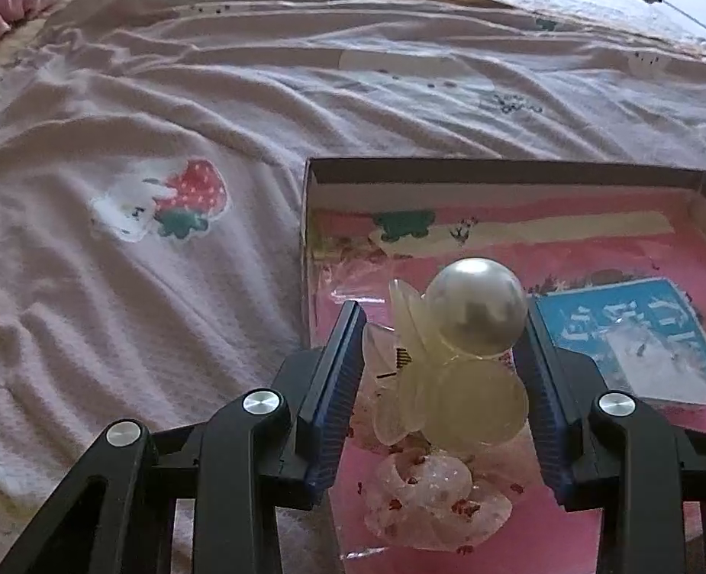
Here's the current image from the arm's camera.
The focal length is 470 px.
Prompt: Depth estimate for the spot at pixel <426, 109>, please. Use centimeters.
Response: Roughly 37.7 centimeters from the viewpoint.

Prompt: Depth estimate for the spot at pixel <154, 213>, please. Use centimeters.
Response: Roughly 26.0 centimeters from the viewpoint.

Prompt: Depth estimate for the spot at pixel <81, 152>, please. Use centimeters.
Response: Roughly 29.8 centimeters from the viewpoint.

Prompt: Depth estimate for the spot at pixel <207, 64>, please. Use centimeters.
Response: Roughly 40.5 centimeters from the viewpoint.

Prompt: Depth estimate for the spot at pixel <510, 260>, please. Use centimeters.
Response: Roughly 25.6 centimeters from the viewpoint.

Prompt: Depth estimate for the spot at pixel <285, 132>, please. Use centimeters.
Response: Roughly 33.2 centimeters from the viewpoint.

